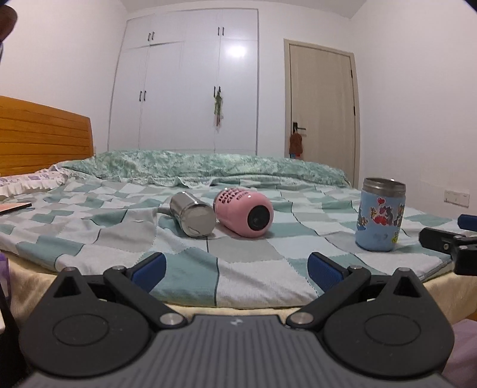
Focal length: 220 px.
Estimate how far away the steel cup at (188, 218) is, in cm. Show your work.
True span ≈ 5.7 cm
Edges: (182, 230), (199, 201)
Span in pixels = √((199 - 182)² + (230 - 201)²) = 34 px
Distance = focal length × true span / span in pixels = 220 × 5.7 / 34 = 36.9 cm
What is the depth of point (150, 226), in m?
0.34
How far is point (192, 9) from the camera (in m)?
1.98
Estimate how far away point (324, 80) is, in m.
2.15
